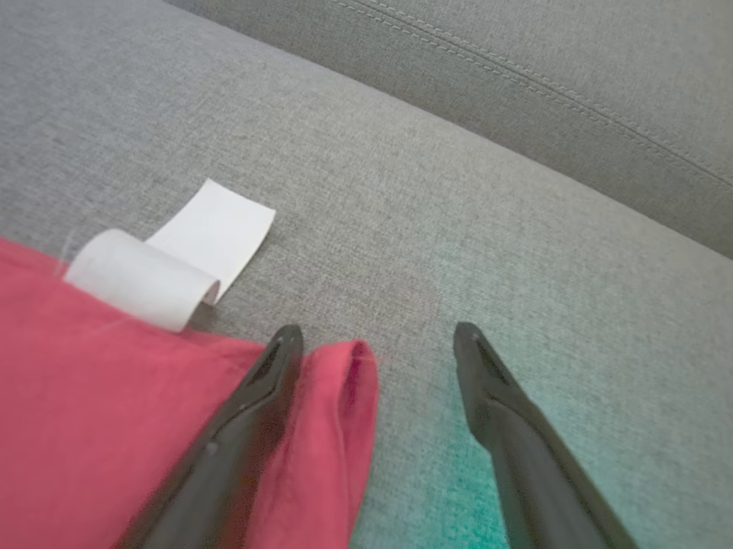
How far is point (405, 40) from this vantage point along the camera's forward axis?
0.26 m

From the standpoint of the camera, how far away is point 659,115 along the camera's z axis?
0.24 metres

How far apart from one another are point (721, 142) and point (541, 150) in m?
0.11

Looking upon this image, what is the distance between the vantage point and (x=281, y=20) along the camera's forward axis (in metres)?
0.27

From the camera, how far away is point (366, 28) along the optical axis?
0.26 meters

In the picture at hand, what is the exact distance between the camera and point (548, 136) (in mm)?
261

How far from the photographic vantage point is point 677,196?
25.8 centimetres

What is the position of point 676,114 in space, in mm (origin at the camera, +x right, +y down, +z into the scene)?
(201, -104, 243)

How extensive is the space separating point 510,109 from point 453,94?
0.129ft

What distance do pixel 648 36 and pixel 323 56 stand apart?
219mm

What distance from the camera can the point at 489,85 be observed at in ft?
0.84

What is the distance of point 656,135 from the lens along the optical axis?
24.6 centimetres

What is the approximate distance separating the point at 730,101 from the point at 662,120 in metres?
0.05

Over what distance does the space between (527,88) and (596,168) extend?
7.4 centimetres

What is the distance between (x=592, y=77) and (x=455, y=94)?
87 millimetres

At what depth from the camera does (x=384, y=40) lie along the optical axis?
260 mm

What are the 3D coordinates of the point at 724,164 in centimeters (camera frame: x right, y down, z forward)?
(23.8, -7.4, 24.4)

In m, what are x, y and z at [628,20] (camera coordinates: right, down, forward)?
(0.174, -0.170, 0.253)
